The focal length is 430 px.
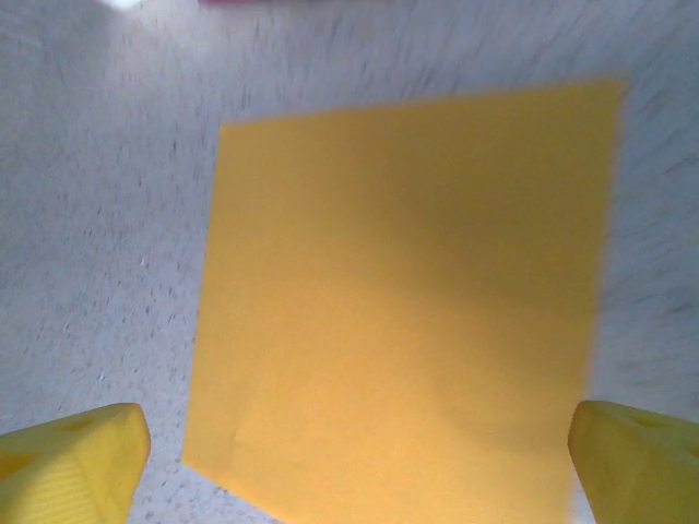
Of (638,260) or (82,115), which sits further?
(82,115)

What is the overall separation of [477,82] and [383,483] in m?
0.16

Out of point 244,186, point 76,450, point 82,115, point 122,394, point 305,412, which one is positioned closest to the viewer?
point 76,450

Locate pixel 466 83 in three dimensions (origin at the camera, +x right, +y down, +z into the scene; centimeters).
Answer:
(4.5, -7.1, 16.5)

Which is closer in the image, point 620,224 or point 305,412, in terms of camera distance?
point 620,224

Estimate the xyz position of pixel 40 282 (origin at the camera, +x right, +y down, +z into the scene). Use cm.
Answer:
(-26.4, 1.3, 36.0)

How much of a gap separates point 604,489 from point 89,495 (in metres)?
0.10

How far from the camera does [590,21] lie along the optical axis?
0.14 meters

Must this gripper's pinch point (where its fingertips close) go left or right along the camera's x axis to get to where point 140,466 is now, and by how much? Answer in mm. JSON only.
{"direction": "left", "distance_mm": 47}

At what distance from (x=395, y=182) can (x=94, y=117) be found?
0.896 ft

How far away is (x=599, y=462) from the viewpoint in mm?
83

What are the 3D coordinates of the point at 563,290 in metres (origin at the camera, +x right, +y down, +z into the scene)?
(0.071, 0.008, 0.142)

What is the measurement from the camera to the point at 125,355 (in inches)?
11.14

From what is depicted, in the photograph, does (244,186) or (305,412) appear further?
(244,186)

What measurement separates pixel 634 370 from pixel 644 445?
7.1 centimetres

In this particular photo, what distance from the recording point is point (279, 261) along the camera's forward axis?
212 millimetres

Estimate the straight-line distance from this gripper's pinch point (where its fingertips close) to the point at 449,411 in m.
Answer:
0.08

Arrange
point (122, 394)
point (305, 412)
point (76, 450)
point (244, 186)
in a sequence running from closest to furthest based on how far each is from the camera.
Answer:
point (76, 450)
point (305, 412)
point (244, 186)
point (122, 394)

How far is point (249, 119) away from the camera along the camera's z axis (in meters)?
0.23

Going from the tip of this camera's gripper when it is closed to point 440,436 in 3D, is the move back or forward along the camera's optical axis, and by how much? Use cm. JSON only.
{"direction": "forward", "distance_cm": 6.9}

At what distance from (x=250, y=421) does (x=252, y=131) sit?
152 millimetres

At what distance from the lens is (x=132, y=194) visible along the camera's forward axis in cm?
28.9

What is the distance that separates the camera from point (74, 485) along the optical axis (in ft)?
0.24

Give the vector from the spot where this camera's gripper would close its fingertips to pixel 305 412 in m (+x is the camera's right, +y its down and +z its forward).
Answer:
(-0.023, 0.033, 0.105)

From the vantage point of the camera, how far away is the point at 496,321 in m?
0.15

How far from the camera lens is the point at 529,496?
144mm

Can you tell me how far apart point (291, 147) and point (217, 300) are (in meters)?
0.09
